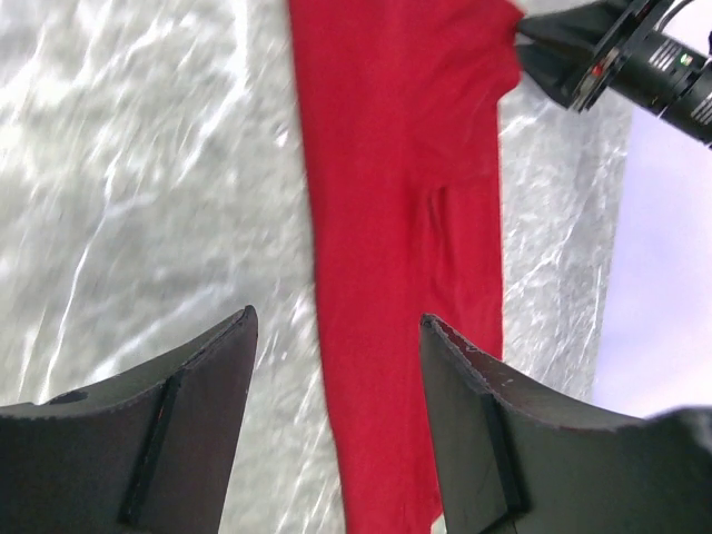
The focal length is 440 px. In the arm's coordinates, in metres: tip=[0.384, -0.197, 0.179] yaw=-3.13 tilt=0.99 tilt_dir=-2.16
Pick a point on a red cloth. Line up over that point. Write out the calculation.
Red cloth: pixel (402, 80)
Going straight down, the gripper lands at: (180, 272)
Gap right in the image ≈ 0.172 m
Gap up in the image ≈ 0.144 m
Image right, in the arm's axes = (cos(yaw), sin(yaw)) = (cos(-3.13), sin(-3.13)) = (-1.000, -0.012)
Image up, in the arm's axes = (-sin(yaw), cos(yaw)) = (0.012, -1.000)
Move = gap right × image right + gap up × image up = 0.172 × (-1.000, -0.012) + 0.144 × (0.012, -1.000) = (-0.170, -0.146) m
Goal = tip + move = (0.384, -0.197) + (-0.170, -0.146) = (0.214, -0.343) m
Distance to move = √((-0.170)² + (-0.146)²) = 0.224 m
Lined up before the move (within 0.02 m)? 0.224 ≥ 0.02, so no
